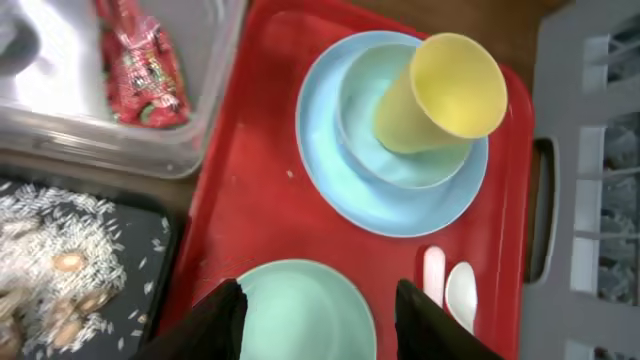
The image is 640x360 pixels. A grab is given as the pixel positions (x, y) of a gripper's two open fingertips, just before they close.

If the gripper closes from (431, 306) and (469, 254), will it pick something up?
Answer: Yes

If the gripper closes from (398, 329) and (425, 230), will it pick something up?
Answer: No

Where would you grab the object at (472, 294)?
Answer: [[431, 314], [469, 248]]

